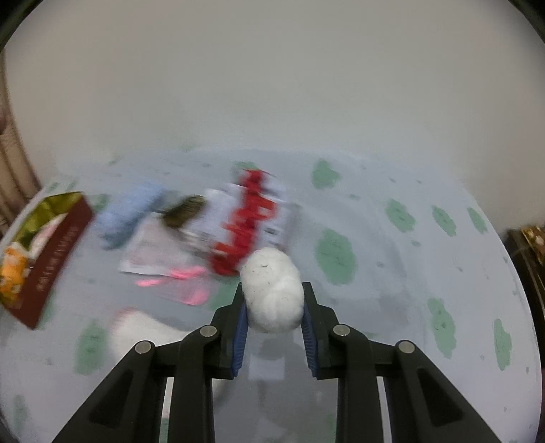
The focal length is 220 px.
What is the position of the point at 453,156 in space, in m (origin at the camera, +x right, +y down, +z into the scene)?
(0.354, -0.133, 0.305)

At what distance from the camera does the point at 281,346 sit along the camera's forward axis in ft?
0.509

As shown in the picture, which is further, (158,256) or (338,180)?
(338,180)

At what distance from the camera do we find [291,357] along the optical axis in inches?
5.83

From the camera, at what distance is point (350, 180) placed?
0.311 metres

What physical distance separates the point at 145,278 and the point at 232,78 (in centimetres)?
30.9

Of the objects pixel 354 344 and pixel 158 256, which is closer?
pixel 354 344

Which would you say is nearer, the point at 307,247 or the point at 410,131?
the point at 307,247

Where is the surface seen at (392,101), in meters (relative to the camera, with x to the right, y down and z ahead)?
(0.195, -0.199, 0.280)

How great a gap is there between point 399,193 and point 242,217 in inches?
9.52

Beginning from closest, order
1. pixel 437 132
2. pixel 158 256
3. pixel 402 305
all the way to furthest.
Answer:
pixel 402 305
pixel 158 256
pixel 437 132

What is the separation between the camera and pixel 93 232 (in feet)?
0.812

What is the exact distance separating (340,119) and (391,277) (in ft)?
0.848

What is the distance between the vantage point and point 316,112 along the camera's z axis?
1.050 ft

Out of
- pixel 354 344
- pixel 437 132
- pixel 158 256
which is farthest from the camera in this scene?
pixel 437 132

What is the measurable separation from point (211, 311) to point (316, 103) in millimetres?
324

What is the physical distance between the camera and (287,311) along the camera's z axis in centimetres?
9.2

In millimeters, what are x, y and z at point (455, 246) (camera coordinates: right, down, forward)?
(251, 31, 222)

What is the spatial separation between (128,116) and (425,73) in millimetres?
545

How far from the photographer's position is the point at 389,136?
32.3 centimetres

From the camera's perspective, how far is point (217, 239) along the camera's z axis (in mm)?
193

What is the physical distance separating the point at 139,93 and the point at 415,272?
0.514 m

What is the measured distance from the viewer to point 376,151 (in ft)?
1.133
